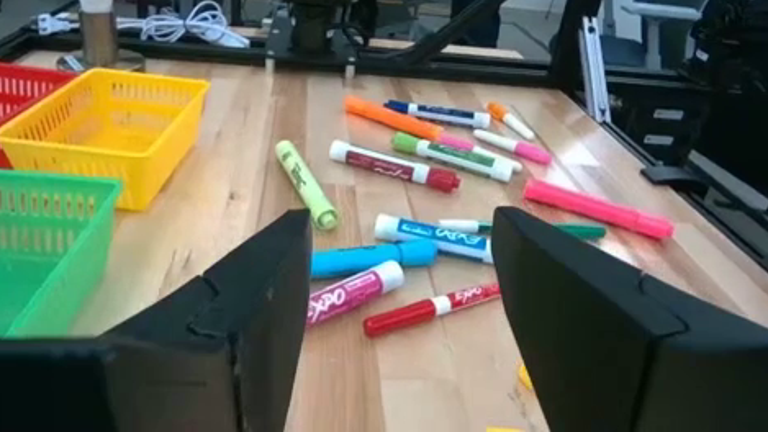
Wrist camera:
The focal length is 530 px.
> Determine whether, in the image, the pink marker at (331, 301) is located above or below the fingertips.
below
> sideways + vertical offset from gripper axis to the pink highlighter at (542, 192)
right: 15.1 cm, down: 14.5 cm
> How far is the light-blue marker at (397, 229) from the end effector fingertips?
28.4 cm
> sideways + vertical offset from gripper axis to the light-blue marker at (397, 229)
right: 1.7 cm, down: 13.7 cm
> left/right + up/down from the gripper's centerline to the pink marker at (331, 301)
left: 2.7 cm, down: 14.1 cm
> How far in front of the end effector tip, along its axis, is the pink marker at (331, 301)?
16.7 cm
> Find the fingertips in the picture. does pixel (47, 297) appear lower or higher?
lower
